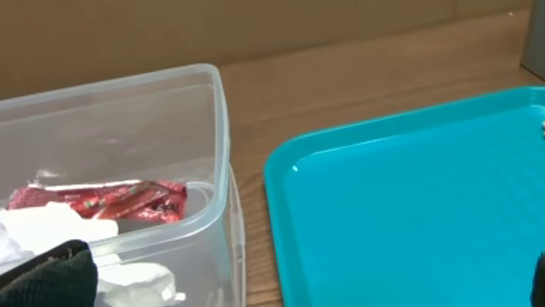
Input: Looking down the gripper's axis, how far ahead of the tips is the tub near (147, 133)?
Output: Approximately 244 millimeters.
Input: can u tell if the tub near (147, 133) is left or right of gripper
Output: Left.
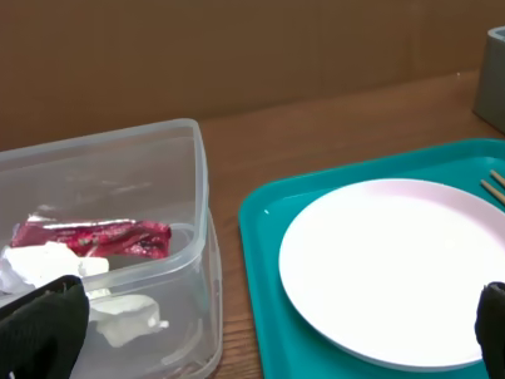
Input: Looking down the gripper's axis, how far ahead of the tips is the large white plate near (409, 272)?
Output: Approximately 166 millimeters.
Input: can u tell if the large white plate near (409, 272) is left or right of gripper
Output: Right.
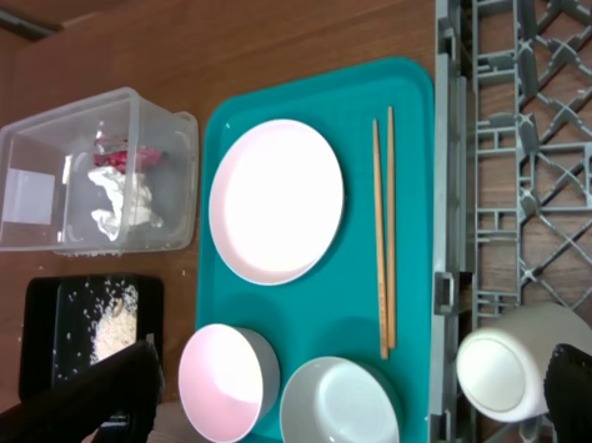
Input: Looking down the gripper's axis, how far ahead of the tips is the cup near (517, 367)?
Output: Approximately 108 millimeters.
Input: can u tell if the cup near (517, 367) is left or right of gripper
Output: Right.
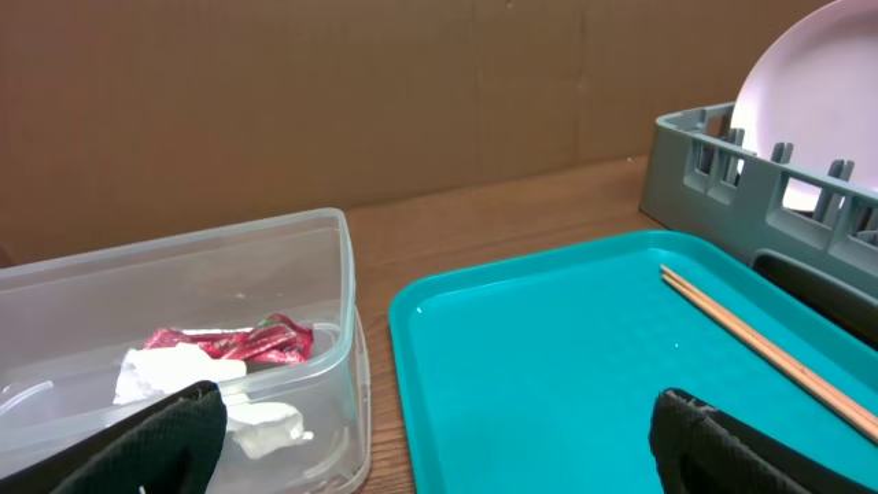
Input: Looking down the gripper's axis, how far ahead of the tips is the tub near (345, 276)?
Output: Approximately 159 millimeters.
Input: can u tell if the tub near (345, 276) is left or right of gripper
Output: Left.
